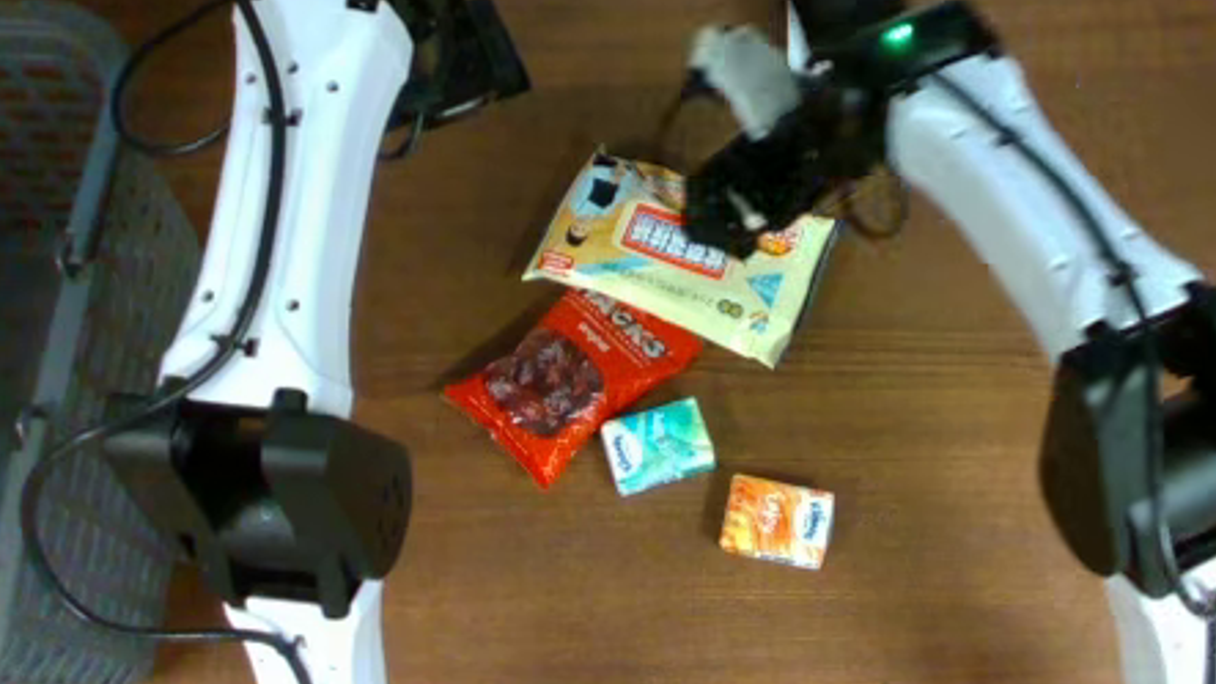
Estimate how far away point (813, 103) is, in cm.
76.4
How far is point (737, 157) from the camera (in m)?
0.792
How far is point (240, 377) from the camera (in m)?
0.492
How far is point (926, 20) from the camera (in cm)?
65.7
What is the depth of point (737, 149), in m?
0.794
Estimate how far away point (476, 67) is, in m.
0.723
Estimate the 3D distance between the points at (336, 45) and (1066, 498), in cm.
38.1
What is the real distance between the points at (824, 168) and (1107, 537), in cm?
31.2
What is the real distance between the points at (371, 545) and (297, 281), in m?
0.121
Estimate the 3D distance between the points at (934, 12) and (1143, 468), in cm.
26.7
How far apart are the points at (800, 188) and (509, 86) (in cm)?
19.5
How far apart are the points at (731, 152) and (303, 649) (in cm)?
38.9
